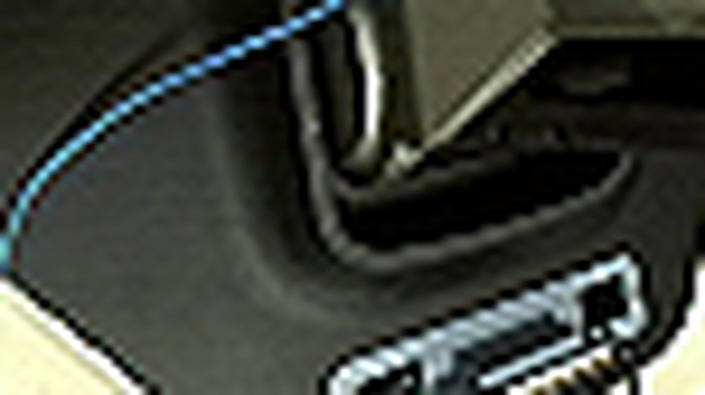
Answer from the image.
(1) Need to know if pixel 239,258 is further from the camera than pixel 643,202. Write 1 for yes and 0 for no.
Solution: 0
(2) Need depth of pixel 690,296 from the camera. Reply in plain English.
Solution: Close to 22.5 inches.
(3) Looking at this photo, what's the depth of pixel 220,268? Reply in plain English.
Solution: Estimated at 16.9 inches.
